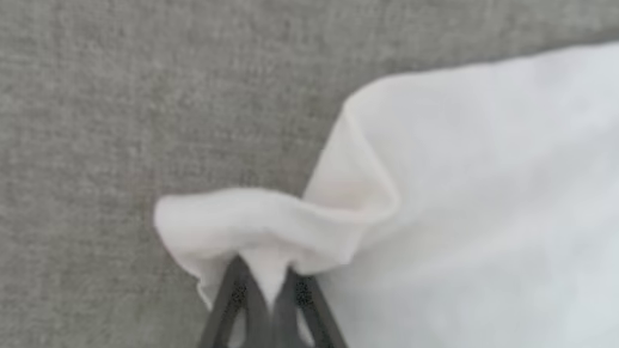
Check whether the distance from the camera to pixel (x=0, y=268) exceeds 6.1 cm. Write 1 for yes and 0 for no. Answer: 1
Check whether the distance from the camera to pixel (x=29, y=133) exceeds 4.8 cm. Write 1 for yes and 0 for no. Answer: 1
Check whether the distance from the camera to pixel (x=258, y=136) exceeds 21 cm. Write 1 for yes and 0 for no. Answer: 0
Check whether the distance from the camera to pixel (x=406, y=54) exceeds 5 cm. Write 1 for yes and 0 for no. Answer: 1
